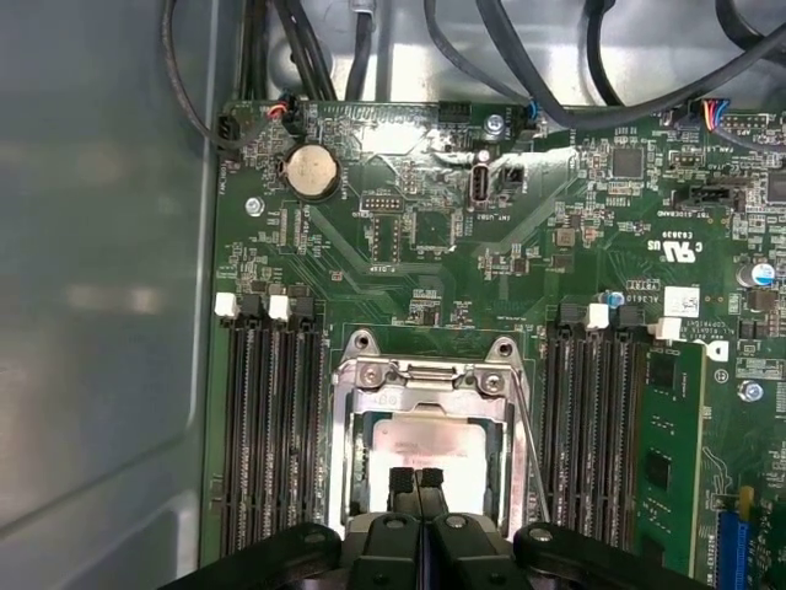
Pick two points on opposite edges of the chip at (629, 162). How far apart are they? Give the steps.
True size ≈ 1.2 cm
Opposite edges: (612, 162), (642, 162)
Apparent size = 642 − 612 = 30 px
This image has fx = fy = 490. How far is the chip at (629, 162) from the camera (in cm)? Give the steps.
Depth = focal length × true size / apparent size = 490 × 1.2 / 30 = 19.6 cm
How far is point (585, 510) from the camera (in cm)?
18.5
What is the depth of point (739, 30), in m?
0.173
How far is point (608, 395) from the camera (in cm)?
18.4
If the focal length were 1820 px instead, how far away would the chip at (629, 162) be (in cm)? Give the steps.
Depth = focal length × true size / apparent size = 1820 × 1.2 / 30 = 72.8 cm
